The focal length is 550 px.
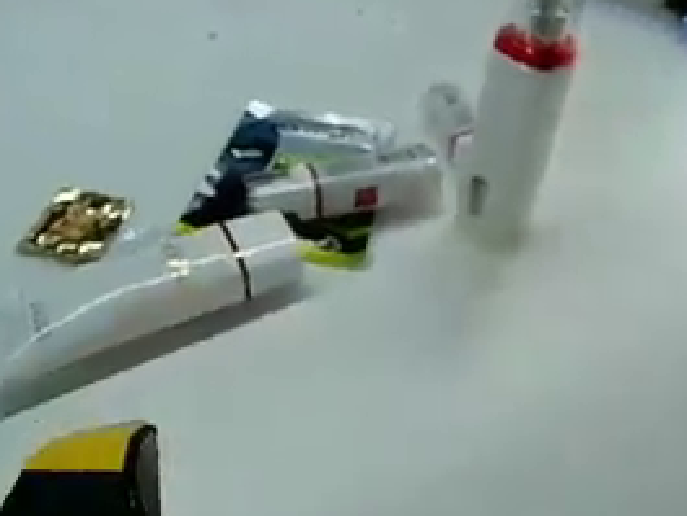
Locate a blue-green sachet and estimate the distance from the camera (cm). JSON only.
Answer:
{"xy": [268, 141], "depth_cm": 39.6}

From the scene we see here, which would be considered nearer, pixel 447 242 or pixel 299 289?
pixel 299 289

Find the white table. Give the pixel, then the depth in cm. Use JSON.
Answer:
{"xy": [426, 387], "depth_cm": 25.6}

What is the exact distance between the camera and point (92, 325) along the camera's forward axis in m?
0.247

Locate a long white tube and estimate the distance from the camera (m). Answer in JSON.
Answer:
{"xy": [138, 312], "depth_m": 0.256}

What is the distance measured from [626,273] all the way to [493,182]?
10.8 cm

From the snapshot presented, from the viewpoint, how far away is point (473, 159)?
12.22 inches

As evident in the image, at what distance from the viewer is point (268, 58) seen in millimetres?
514

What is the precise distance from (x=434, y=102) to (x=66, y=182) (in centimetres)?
29.0

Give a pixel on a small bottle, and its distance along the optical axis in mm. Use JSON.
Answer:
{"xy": [447, 110], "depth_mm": 401}

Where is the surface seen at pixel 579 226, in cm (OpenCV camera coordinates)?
(16.0, -1.9, 34.9)

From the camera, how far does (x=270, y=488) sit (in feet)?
0.706

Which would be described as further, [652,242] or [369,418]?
[652,242]

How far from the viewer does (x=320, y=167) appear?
0.326 metres

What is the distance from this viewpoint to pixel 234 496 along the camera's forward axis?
21.1 cm

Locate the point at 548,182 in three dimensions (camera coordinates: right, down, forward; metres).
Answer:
(0.152, -0.055, 0.386)

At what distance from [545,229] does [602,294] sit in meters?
0.063

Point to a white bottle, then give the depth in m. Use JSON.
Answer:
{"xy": [514, 110], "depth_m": 0.273}

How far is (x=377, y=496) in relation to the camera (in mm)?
214

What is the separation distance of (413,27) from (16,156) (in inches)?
18.13

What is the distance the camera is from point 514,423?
24.1 cm

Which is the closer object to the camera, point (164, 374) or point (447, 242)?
point (164, 374)

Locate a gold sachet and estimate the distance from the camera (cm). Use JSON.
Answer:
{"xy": [76, 224], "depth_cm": 32.1}
